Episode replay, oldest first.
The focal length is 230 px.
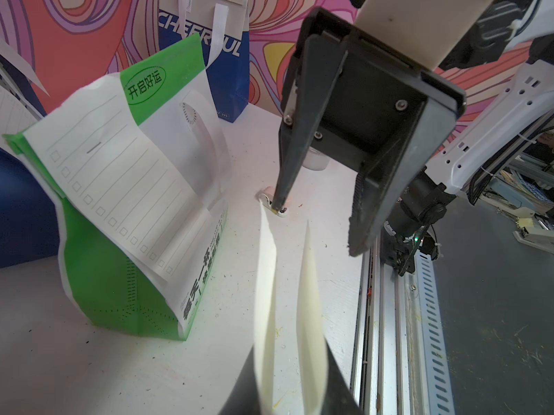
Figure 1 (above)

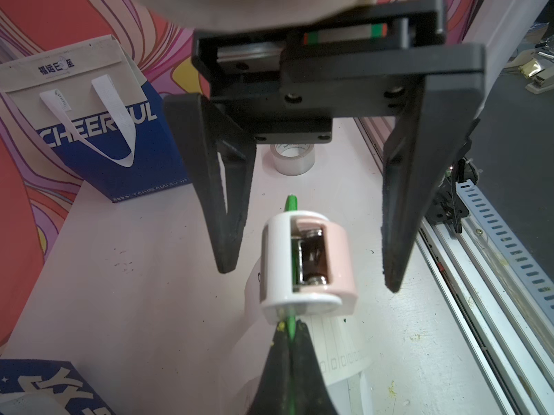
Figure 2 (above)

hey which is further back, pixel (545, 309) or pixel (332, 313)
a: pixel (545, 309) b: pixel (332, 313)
a
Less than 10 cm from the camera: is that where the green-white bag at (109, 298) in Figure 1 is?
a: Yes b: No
b
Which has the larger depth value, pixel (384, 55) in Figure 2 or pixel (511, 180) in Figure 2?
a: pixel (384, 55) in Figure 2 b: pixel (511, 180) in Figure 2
b
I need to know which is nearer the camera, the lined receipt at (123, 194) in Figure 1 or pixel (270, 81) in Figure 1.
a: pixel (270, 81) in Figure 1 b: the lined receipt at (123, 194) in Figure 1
b
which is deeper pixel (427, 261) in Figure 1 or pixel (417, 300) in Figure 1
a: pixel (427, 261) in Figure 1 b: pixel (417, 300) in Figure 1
a
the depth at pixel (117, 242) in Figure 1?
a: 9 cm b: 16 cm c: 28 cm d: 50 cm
b
